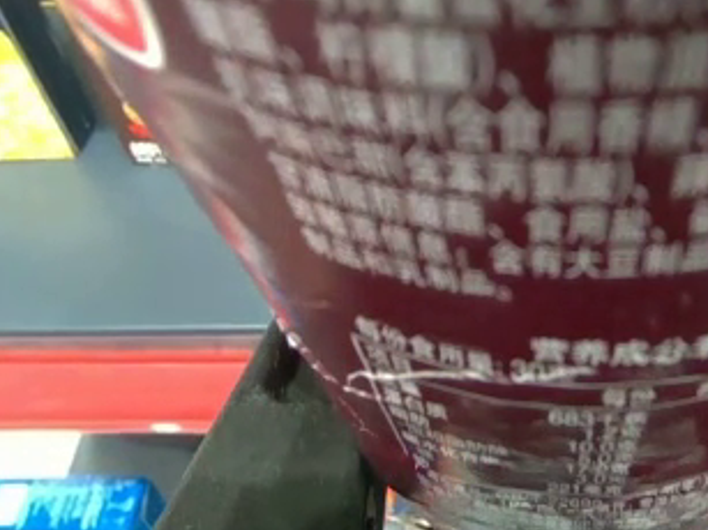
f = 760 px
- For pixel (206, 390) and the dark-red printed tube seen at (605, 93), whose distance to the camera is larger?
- My answer is pixel (206, 390).
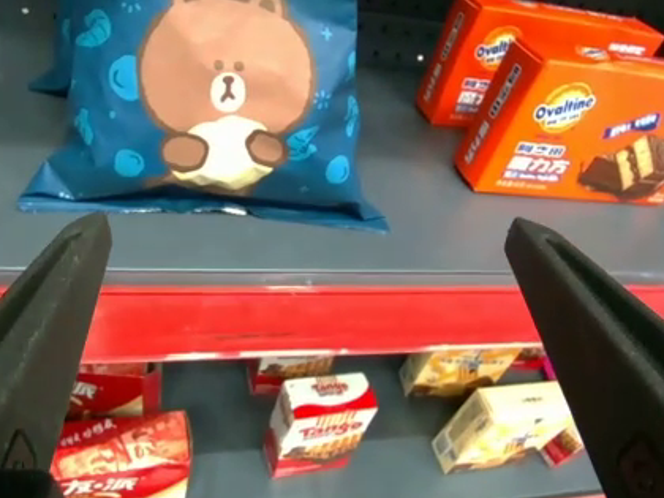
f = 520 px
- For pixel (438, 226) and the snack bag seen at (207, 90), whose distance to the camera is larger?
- My answer is pixel (438, 226).
